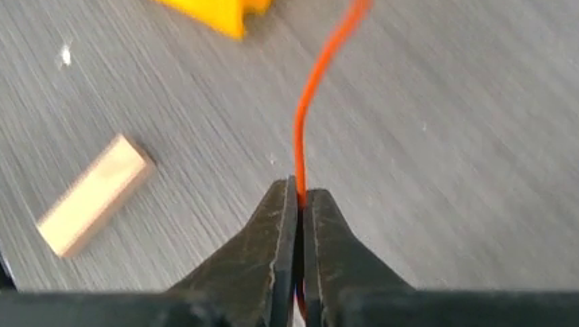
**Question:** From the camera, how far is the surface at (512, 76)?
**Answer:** Close to 299 millimetres.

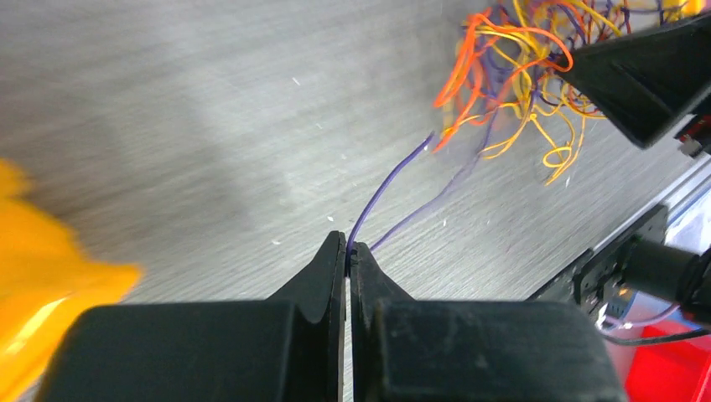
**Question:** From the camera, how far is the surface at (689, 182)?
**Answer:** Close to 511 millimetres.

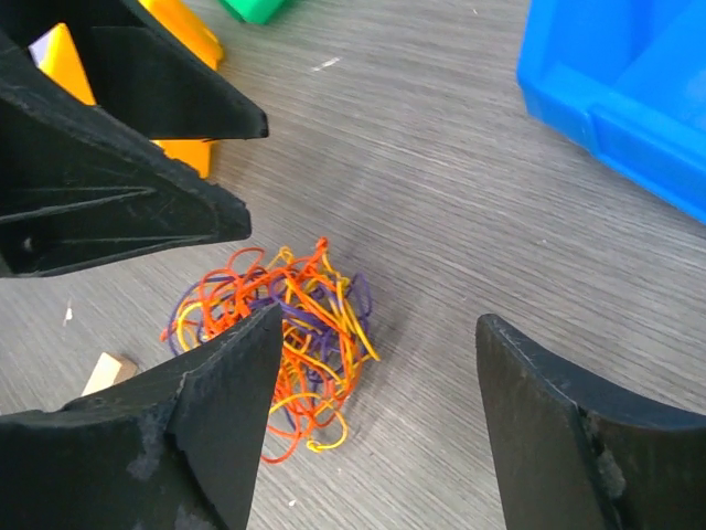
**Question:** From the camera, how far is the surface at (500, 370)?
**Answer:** Close to 116 millimetres.

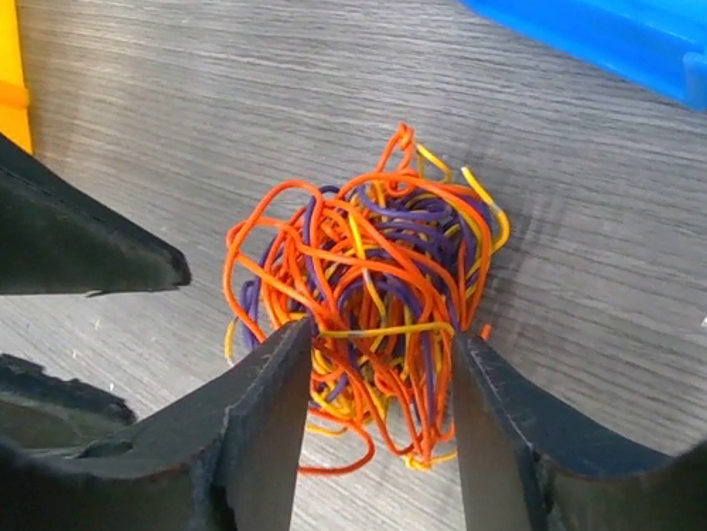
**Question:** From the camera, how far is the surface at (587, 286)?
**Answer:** Close to 170 millimetres.

